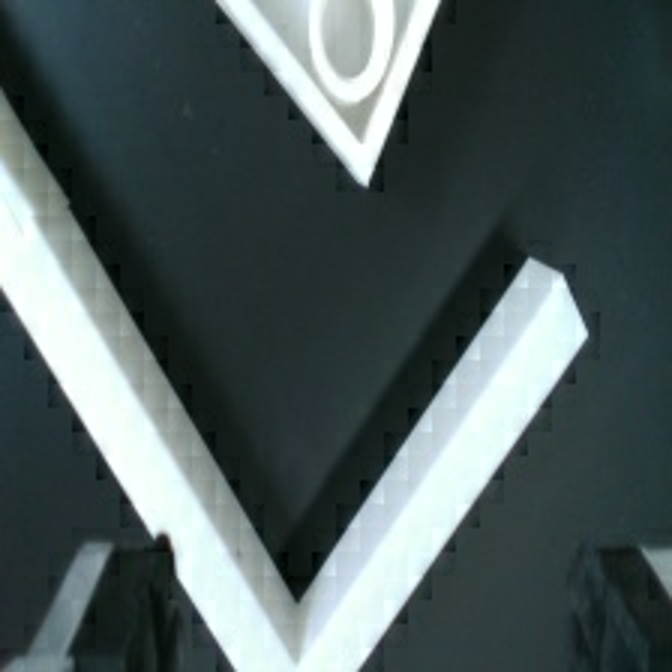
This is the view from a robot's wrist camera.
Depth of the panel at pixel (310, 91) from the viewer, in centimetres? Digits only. 18.3
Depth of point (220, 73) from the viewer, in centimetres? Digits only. 20.7
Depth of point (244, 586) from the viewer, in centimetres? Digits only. 20.7
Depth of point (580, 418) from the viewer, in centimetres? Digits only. 24.3
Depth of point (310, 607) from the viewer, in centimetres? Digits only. 23.0
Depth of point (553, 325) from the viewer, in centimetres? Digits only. 20.1
